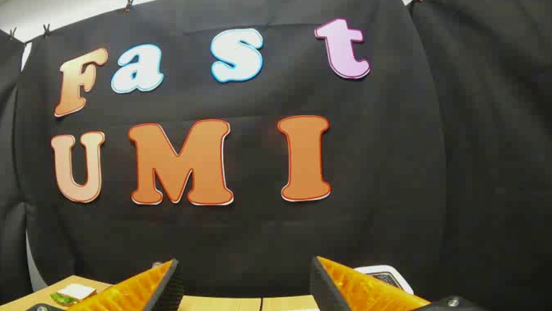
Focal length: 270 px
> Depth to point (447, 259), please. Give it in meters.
Maybe 0.797 meters.
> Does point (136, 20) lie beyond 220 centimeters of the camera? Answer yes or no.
no
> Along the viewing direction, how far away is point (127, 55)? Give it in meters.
Point (127, 55) sits about 0.869 meters away.
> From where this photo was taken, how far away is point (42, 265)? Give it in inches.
Maybe 29.7 inches.
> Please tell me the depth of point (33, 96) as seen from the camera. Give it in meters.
Somewhere near 0.803 meters.
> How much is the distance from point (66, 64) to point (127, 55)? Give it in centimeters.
Approximately 35.1 centimeters.
